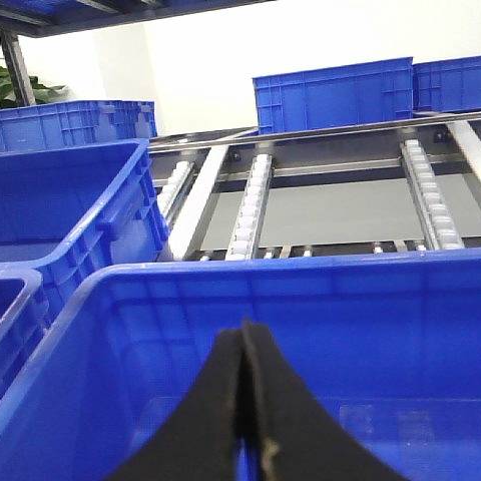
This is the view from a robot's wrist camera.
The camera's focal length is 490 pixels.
(1) lateral delta fingertips to the blue box at (427, 350)
Answer in centimetres. Reply in plain English.
Solution: I'd say 16.2 cm to the right.
(2) How much does the wrist need to advance for the fingertips to be even with the blue box at (427, 350) in centimetres? Reply in plain English.
Solution: 26.7 cm along the approach axis.
